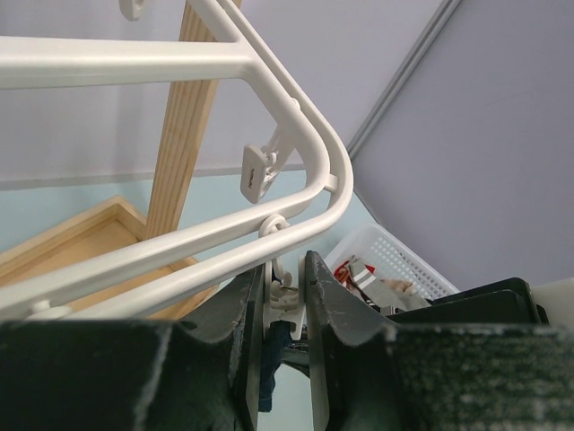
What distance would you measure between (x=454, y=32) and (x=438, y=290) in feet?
1.89

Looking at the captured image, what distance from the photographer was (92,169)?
2.185 feet

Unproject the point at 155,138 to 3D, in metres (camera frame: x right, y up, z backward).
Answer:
(-0.264, 0.156, -0.684)

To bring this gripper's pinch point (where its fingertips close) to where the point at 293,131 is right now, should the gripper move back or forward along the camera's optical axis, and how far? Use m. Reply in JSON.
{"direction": "forward", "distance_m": 0.023}

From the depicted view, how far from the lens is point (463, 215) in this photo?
0.81 m

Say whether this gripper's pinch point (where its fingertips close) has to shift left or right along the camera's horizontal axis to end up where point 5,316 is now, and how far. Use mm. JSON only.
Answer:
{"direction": "left", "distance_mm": 68}

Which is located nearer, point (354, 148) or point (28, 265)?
point (28, 265)

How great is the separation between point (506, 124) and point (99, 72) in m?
0.80

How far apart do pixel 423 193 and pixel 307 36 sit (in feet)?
1.54

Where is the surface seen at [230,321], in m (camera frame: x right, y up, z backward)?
(-0.013, -0.023, -0.078)

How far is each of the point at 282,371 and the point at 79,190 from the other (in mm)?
486

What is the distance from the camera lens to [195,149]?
0.43 m

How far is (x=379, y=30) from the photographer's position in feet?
2.48

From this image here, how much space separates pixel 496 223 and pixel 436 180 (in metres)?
0.17

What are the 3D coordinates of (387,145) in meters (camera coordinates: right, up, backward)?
(0.266, 0.202, -0.961)

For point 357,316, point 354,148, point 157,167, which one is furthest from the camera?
point 354,148

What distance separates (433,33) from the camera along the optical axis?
31.98 inches

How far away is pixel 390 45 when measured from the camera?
0.81m

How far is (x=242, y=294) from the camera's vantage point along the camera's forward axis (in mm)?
98

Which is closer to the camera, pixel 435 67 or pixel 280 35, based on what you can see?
pixel 280 35

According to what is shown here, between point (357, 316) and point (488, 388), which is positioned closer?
point (488, 388)

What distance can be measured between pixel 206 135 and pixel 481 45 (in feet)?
2.03

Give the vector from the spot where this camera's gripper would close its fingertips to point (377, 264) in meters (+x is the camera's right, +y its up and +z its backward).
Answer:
(0.194, -0.084, -0.627)

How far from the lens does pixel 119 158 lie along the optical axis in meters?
0.68

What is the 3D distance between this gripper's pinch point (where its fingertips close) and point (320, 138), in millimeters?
61

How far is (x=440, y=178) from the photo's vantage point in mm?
846

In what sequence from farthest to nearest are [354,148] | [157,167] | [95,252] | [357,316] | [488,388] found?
[354,148], [95,252], [157,167], [357,316], [488,388]
